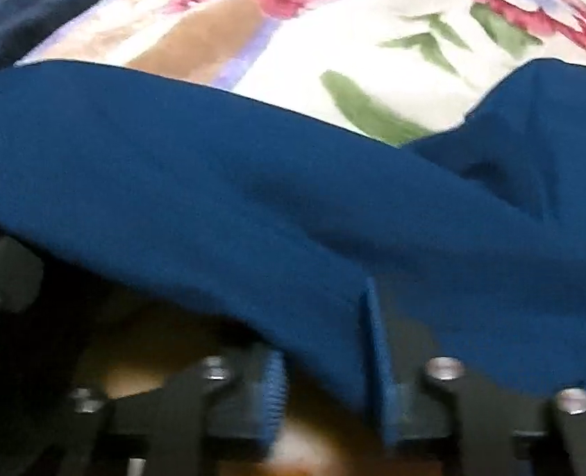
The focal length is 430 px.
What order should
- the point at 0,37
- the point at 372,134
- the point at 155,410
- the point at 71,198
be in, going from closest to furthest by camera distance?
1. the point at 155,410
2. the point at 71,198
3. the point at 372,134
4. the point at 0,37

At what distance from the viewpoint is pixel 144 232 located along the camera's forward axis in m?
0.097

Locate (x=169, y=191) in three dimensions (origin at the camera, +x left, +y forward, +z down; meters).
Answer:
(0.032, 0.106, -0.011)

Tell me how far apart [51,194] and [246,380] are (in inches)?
2.59

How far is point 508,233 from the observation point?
0.117 metres

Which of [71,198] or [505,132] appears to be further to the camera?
[505,132]

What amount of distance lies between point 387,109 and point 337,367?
0.143m

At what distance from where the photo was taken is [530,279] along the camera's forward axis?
0.373ft

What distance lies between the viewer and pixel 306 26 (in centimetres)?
23.3

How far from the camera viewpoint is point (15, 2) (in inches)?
9.51

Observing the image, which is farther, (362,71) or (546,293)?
(362,71)

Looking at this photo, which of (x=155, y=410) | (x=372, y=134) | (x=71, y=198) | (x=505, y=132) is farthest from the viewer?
(x=372, y=134)

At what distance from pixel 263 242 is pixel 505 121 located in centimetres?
13.0

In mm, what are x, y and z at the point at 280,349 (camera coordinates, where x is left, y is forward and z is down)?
(3, 92, 24)

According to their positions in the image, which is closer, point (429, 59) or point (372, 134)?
point (372, 134)

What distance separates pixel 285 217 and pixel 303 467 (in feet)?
0.252

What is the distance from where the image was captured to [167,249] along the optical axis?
96 millimetres

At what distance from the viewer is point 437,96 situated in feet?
0.676

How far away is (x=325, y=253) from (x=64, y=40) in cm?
22.9

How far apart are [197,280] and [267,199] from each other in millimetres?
32

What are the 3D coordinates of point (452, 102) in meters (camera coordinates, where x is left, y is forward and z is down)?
(-0.083, 0.205, -0.070)

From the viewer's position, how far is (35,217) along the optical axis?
0.092m

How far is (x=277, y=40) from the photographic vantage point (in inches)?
8.83
